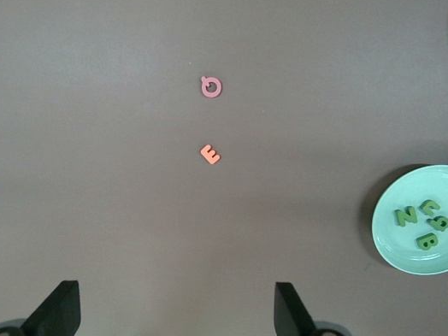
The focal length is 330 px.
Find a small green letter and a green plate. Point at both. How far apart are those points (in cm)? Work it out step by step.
Small green letter: pixel (403, 216), depth ≈ 57.4 cm
Green plate: pixel (443, 184), depth ≈ 56.4 cm
Gap in the image plane ≈ 8.5 cm
Depth gap = 57.4 - 56.4 = 1.0 cm
Straight-line distance = √(gap in the image plane² + depth gap²) = √(8.5² + 1.0²) = 8.6 cm
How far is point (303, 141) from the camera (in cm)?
56.7
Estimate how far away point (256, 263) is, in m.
0.623
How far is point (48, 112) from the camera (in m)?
0.583
